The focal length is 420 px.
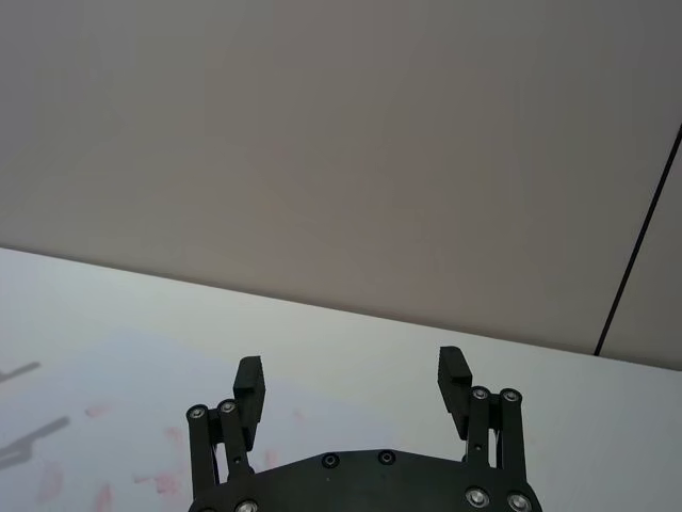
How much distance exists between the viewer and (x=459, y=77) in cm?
36.3

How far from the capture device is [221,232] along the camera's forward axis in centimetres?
48.8

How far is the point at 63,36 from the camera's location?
428mm

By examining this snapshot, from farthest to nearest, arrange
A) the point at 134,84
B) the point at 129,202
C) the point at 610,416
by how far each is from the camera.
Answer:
the point at 129,202, the point at 134,84, the point at 610,416

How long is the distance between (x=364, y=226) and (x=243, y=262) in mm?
155

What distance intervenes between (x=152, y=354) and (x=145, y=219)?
198 millimetres

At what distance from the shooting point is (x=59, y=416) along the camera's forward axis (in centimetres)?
32.2

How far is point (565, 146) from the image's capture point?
37.2cm

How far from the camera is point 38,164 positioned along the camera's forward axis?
51.9 cm

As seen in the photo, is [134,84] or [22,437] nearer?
[22,437]

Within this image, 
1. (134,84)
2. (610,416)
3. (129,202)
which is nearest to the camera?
(610,416)

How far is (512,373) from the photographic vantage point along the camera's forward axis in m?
0.389

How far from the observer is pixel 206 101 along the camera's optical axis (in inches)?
17.04

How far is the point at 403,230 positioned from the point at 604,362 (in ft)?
0.783

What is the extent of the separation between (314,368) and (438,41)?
304mm

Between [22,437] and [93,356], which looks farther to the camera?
[93,356]

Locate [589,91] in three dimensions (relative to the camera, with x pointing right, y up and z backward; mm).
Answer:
(207, 138, -347)

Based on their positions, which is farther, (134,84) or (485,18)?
(134,84)

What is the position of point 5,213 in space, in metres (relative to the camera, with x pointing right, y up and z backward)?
(-0.462, 0.058, -0.568)

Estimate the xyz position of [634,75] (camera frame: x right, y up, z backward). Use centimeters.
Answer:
(23.5, 14.6, -33.4)

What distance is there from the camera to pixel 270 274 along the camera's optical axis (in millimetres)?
491

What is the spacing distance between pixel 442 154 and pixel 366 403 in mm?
239

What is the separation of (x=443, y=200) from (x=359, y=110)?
0.119 m
